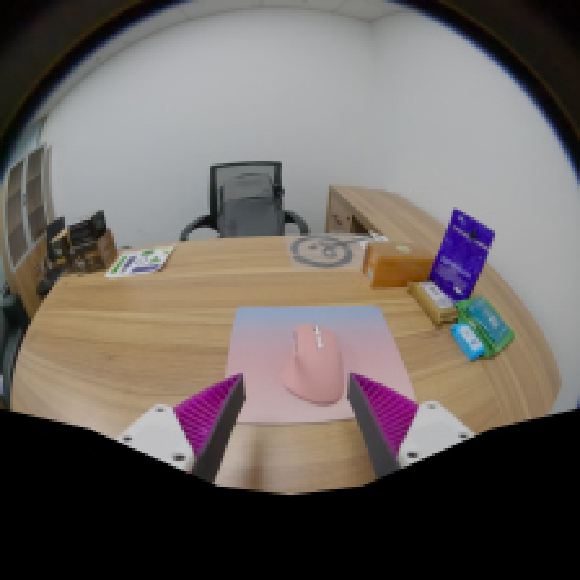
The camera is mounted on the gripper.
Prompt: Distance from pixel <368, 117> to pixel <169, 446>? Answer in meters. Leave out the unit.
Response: 1.922

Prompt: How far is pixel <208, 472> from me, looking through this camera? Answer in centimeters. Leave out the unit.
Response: 6.6

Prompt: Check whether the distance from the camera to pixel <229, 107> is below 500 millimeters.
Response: no

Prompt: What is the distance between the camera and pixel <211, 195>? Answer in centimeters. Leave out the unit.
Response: 115.8

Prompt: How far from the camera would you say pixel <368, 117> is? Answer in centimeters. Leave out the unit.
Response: 125.8

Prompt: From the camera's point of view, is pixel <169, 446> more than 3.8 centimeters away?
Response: yes

